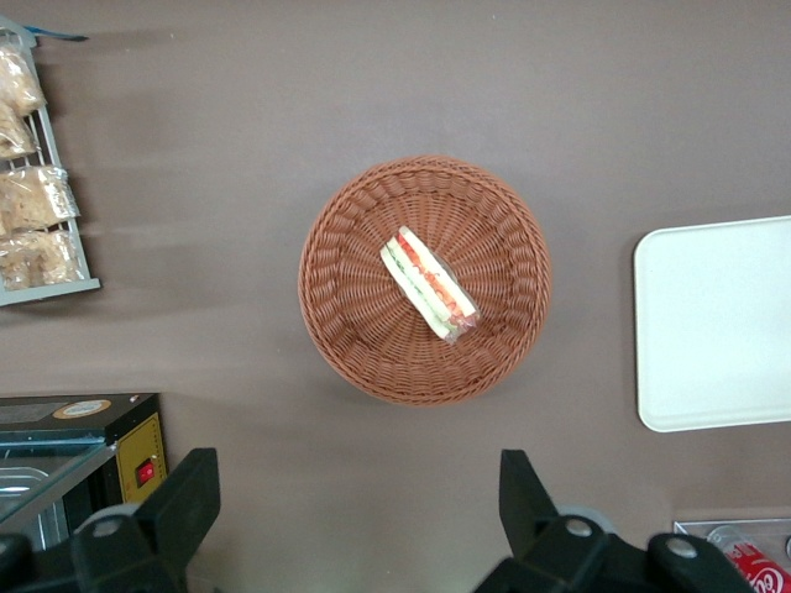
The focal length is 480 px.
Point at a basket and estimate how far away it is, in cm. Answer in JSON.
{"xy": [336, 324], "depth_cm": 60.2}
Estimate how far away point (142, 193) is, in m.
0.604
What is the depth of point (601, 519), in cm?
65.9
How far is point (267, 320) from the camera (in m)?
0.627
